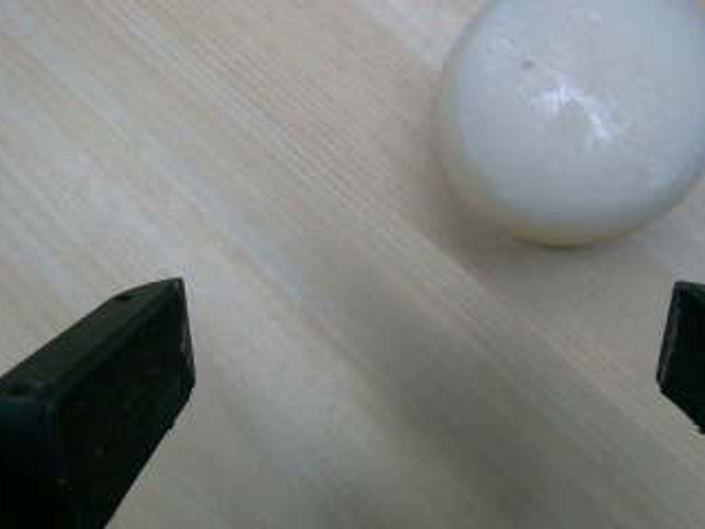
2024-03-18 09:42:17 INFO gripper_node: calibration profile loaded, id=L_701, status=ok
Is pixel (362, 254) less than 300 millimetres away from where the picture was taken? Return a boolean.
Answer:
True
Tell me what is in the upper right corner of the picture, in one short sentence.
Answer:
It is a whitish, rounded, ball-like object with a slightly shiny top.
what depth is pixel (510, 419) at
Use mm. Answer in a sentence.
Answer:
Pixel (510, 419) sits about 139 millimetres away.
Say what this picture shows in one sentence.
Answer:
A smooth, whitish, rounded object sits on a pale wood-grain surface, with two dark gripper fingers reaching in from the left and right edges.
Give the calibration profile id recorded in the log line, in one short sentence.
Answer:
The calibration profile id is L_701.
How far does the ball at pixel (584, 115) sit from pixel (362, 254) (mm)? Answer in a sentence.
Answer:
That's roughly 72 millimetres.
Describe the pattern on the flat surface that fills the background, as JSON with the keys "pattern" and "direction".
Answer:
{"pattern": "wood grain", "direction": "diagonal, from upper left to lower right"}
